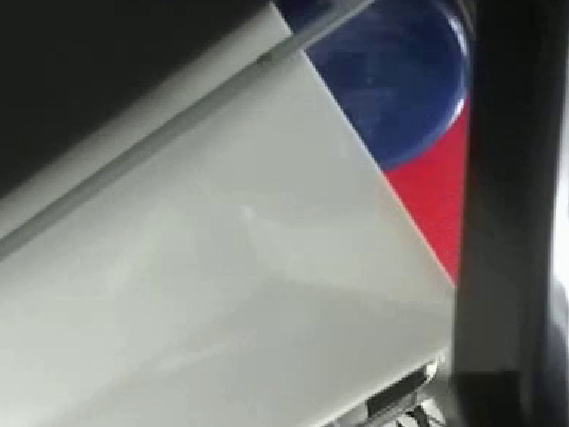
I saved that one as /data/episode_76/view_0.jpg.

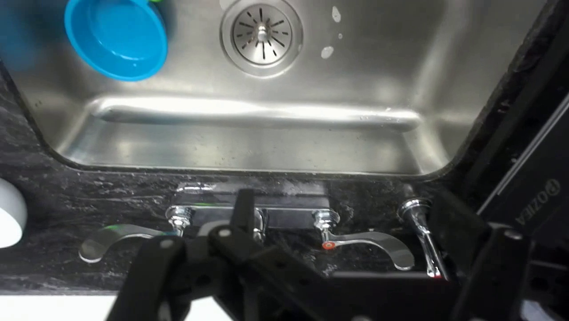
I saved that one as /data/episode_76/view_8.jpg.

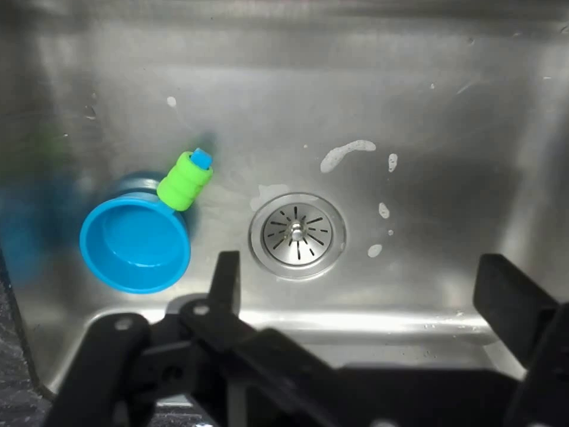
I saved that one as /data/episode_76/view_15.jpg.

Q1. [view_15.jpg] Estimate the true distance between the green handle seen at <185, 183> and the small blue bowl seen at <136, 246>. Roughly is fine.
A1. Approx. 0.14 m.

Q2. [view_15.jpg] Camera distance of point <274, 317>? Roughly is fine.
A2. Approx. 0.56 m.

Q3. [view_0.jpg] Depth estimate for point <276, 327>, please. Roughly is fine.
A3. Approx. 0.28 m.

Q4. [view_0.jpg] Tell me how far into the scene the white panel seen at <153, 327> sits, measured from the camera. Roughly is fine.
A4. Approx. 0.30 m.

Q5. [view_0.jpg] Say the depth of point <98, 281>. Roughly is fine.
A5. Approx. 0.30 m.

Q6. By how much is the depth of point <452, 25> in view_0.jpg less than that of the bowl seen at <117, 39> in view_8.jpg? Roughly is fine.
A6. 0.14 m.

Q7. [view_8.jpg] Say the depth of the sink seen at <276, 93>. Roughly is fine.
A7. Approx. 0.52 m.

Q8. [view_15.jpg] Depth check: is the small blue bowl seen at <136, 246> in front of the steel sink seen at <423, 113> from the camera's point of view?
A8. No.

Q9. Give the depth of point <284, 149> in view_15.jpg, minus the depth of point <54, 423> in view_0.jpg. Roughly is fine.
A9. 0.16 m.

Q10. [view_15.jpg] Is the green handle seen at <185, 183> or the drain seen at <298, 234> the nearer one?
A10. The green handle.

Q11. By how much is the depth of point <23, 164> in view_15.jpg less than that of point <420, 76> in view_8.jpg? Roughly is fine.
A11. 0.09 m.

